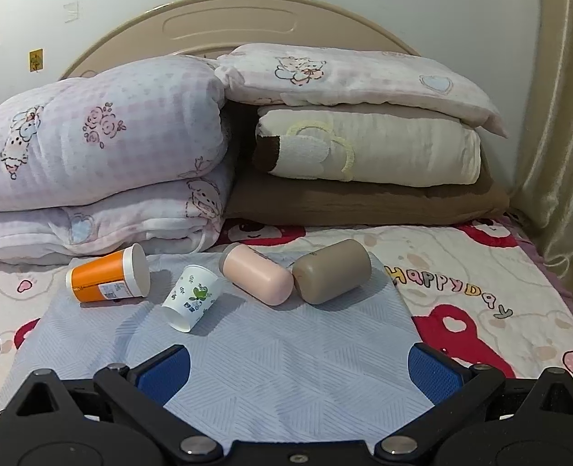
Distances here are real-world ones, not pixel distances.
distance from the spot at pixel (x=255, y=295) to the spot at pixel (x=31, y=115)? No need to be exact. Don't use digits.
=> Twenty-two inches
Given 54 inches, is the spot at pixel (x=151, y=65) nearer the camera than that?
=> Yes
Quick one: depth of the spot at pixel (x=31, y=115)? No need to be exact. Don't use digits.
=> Twenty inches
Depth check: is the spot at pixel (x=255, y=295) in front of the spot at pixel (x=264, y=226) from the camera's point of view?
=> Yes
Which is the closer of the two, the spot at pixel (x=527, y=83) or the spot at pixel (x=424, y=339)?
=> The spot at pixel (x=424, y=339)
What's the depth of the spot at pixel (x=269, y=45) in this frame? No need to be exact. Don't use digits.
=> Thirty-one inches
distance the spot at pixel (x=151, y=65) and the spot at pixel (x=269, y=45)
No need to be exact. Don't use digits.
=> Thirteen inches
